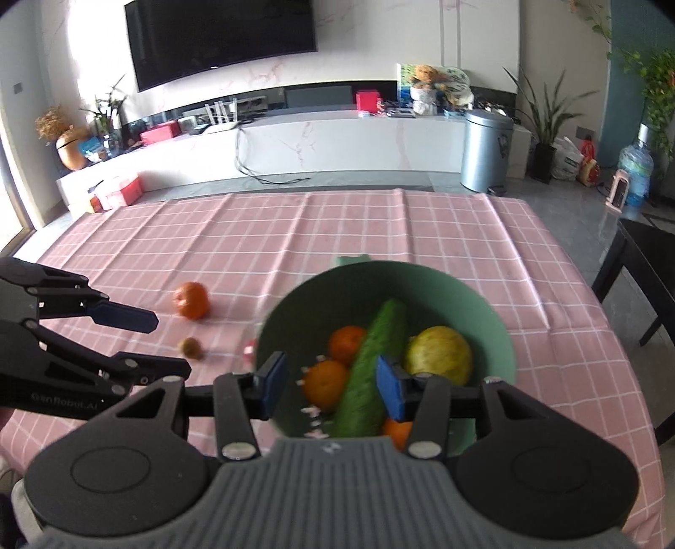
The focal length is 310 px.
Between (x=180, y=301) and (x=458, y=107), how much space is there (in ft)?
5.843

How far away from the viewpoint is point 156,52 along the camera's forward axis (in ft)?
4.399

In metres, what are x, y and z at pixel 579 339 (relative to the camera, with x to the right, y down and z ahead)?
(0.296, 0.066, 0.291)

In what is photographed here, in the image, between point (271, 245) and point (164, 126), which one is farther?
point (164, 126)

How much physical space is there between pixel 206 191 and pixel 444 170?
1371mm

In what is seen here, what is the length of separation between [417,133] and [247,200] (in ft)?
4.172

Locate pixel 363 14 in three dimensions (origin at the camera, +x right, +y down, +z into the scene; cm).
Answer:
(16.9, -149.5, 127.5)

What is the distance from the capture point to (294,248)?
1.526 feet

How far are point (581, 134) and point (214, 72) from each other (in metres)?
2.488

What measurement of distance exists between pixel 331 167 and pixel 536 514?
5.908 ft

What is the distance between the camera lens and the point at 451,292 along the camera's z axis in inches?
10.77

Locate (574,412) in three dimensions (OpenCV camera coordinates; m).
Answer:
(0.242, 0.128, 0.228)

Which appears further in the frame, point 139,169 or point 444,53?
point 139,169

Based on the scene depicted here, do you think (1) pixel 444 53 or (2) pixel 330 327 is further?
(1) pixel 444 53

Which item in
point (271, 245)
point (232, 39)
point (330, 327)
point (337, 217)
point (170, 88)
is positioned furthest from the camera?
point (170, 88)

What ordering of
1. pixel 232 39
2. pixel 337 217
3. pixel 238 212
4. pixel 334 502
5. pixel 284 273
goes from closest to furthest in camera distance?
1. pixel 334 502
2. pixel 284 273
3. pixel 337 217
4. pixel 238 212
5. pixel 232 39

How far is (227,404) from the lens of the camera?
3.04 inches

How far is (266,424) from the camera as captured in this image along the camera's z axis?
0.866 ft

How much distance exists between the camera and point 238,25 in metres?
1.263

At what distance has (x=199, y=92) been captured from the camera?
1.648 metres

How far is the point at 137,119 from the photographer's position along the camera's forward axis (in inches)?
69.33

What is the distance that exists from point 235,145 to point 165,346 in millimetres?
1604

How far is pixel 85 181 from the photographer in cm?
180.5
